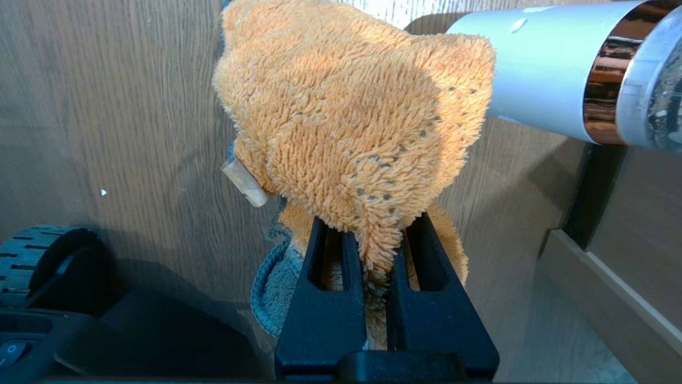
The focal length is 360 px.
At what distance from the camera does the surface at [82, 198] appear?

Maybe 44.7 centimetres.

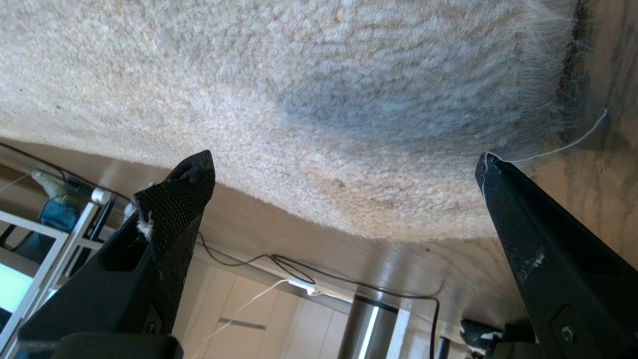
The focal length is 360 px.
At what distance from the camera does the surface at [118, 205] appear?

Maybe 121.1 centimetres.

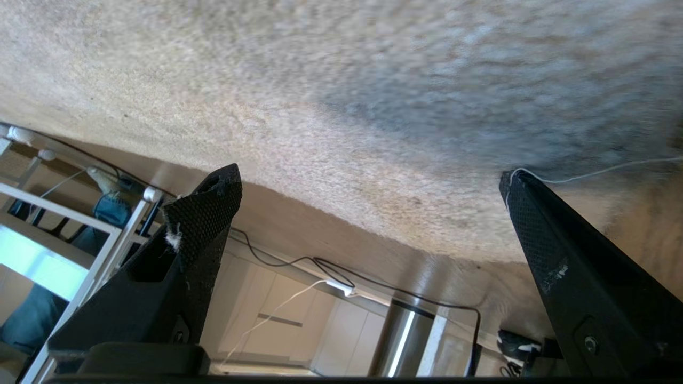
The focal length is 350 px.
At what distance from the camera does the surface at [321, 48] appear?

Maybe 11.3 centimetres.

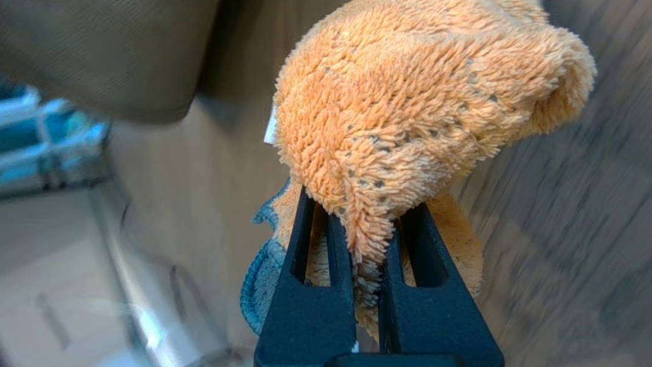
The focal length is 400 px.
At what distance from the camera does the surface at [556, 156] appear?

Maybe 23.4 centimetres.

